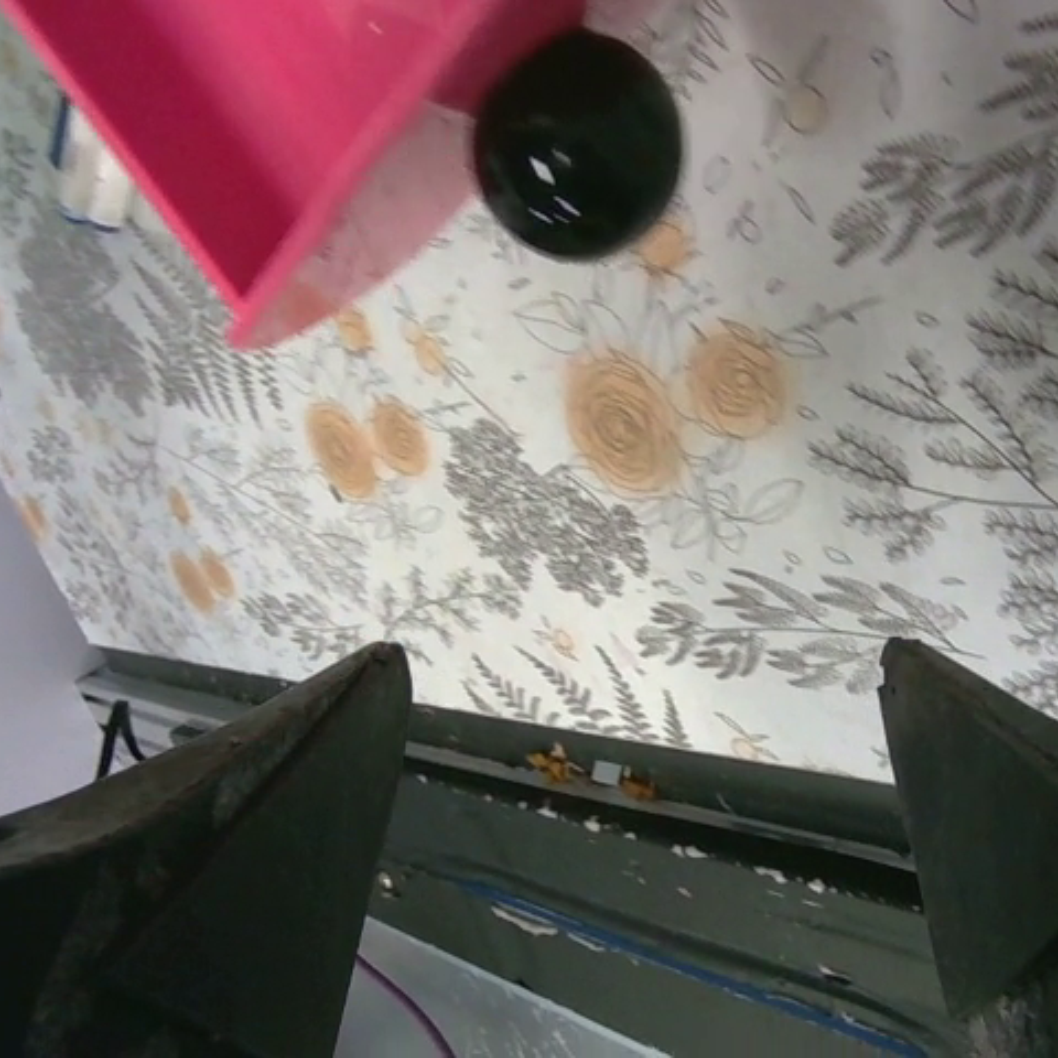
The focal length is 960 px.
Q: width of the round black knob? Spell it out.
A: one inch
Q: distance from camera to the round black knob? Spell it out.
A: five inches
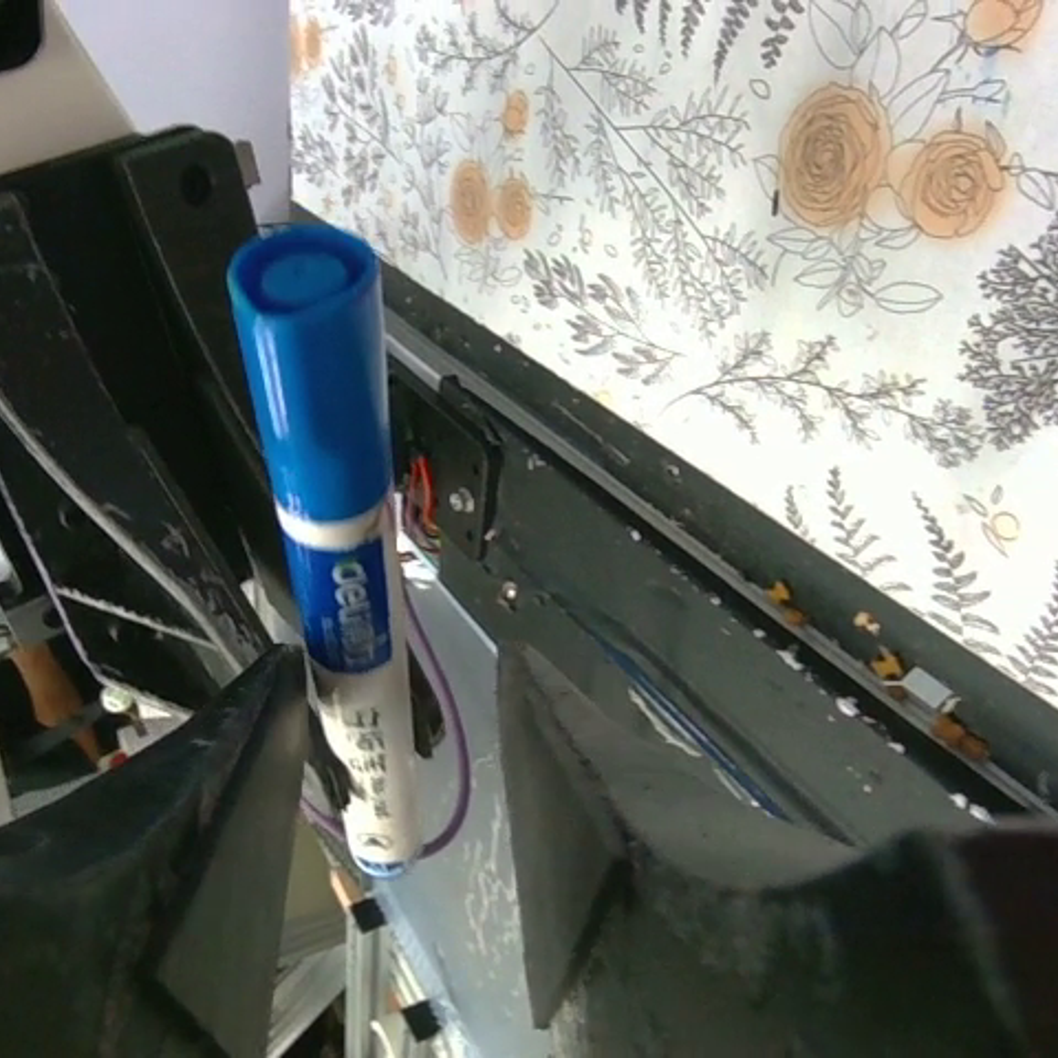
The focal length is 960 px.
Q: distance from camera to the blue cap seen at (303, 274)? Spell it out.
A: four inches
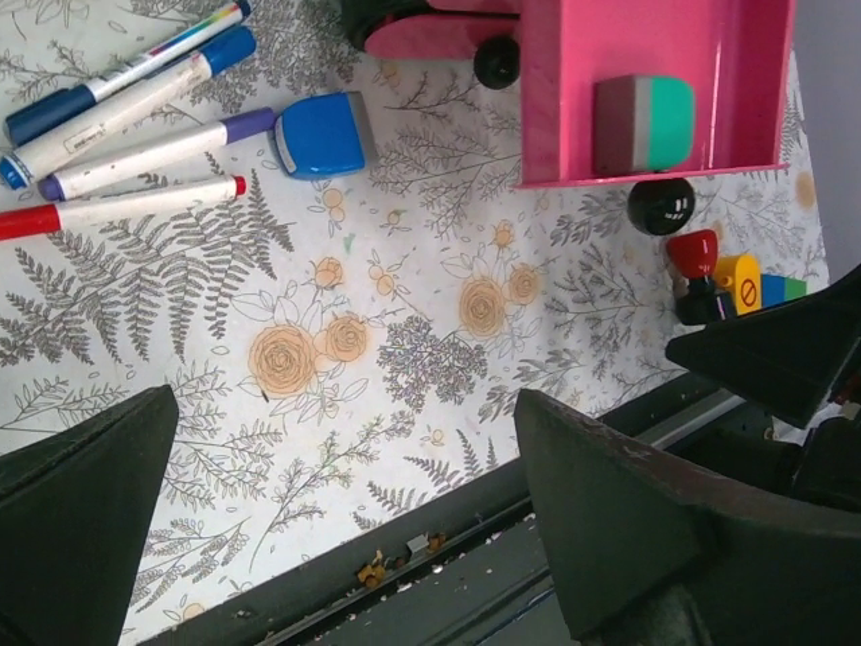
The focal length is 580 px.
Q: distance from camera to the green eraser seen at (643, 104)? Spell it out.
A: ten inches
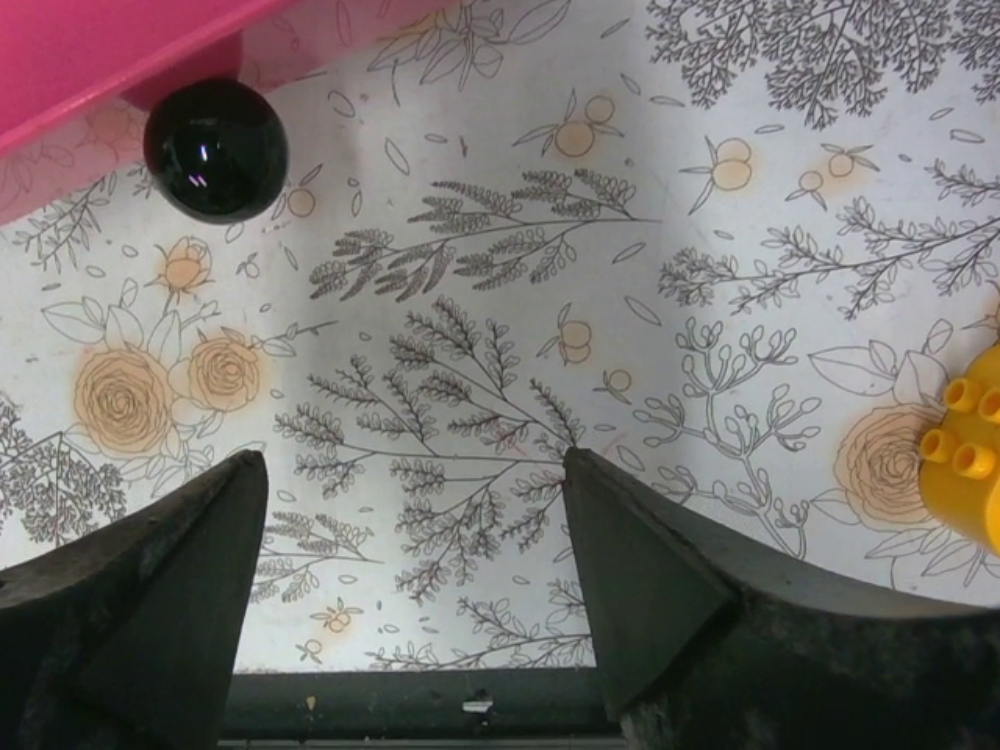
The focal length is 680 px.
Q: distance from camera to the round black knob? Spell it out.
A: five inches
